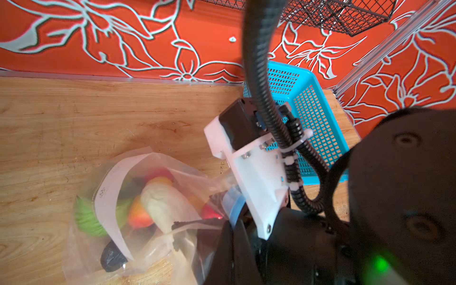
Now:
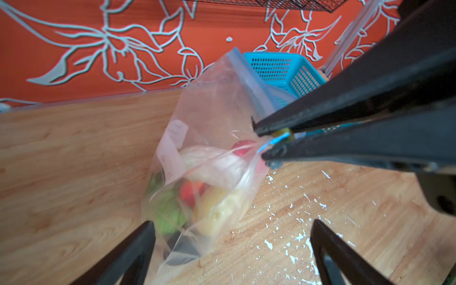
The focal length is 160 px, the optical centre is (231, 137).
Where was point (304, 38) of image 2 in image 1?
[319, 53]
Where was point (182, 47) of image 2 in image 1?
[177, 38]
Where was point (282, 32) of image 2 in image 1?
[295, 42]
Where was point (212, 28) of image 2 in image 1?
[213, 23]
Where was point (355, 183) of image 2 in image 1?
hidden
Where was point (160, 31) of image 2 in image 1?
[151, 16]
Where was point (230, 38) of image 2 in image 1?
[233, 39]
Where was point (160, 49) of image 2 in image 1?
[150, 36]
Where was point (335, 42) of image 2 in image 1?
[354, 63]
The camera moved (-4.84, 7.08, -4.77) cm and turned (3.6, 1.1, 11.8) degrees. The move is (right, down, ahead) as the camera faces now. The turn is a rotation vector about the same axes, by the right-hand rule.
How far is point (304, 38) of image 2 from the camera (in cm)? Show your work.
In image 1: (319, 53)
Lens distortion: small, but non-square pixels can throw off triangulation
Estimated depth ≈ 63.9 cm
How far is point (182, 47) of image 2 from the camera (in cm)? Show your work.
In image 1: (177, 38)
Lens distortion: small, but non-square pixels can throw off triangulation
Estimated depth ≈ 47.1 cm
